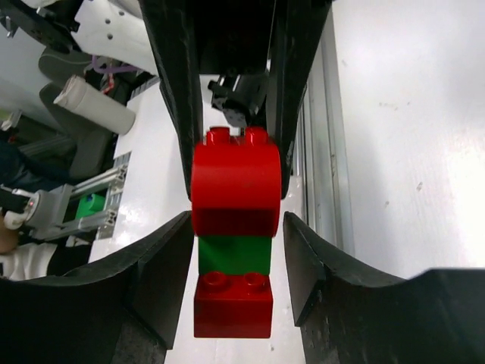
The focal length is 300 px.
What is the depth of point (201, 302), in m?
0.119
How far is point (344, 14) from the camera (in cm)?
52.0
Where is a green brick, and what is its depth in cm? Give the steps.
Pixel: (236, 255)
Edge pixels: (198, 255), (269, 256)
Span in pixels = √((269 − 198)² + (256 − 255)²) = 71 px
True span ≈ 3.0 cm
Distance = focal length × true span / span in pixels = 300 × 3.0 / 71 = 12.7 cm
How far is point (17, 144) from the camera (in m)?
2.370
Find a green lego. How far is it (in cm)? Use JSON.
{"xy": [92, 204], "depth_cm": 79.8}
